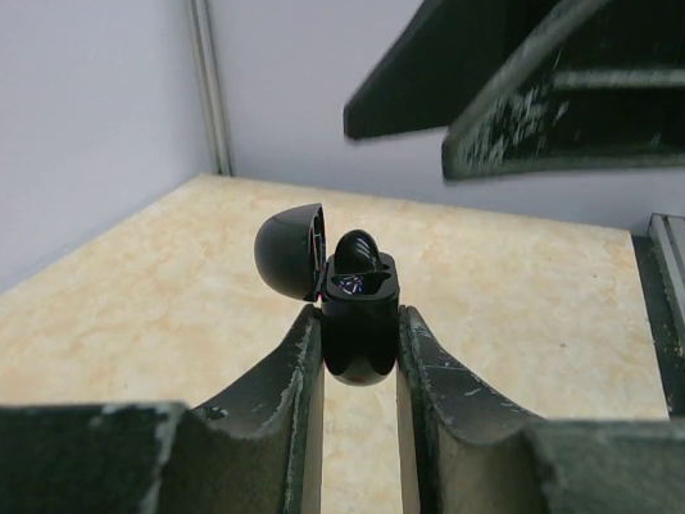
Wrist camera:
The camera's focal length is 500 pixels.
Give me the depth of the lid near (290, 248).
around 12.4 cm
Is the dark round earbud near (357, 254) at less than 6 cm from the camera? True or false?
false
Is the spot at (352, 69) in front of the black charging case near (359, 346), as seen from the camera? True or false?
false
